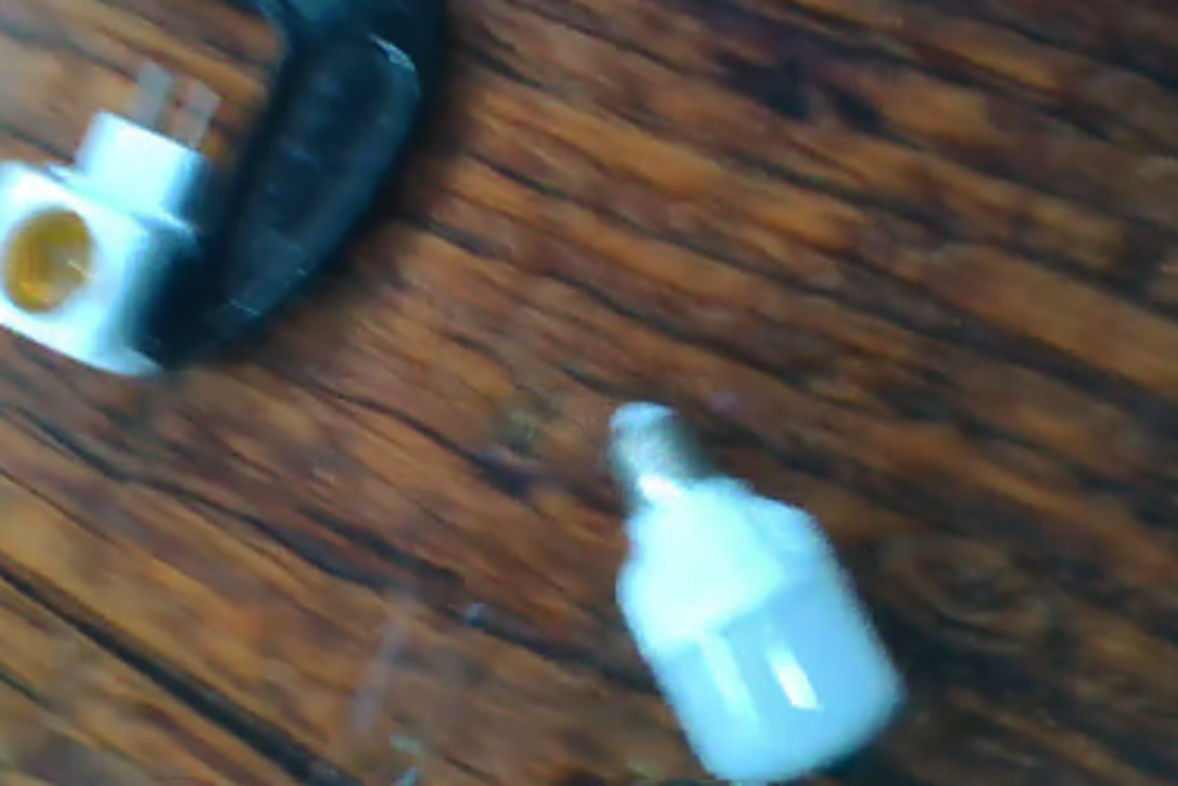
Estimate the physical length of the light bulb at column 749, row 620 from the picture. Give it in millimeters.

~96 millimeters

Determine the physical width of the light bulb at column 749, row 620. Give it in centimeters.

~5.1 centimeters

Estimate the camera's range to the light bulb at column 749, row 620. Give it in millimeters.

~320 millimeters

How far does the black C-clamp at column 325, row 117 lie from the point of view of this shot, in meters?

~0.366 meters

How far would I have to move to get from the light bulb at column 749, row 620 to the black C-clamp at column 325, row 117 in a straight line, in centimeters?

~16.5 centimeters

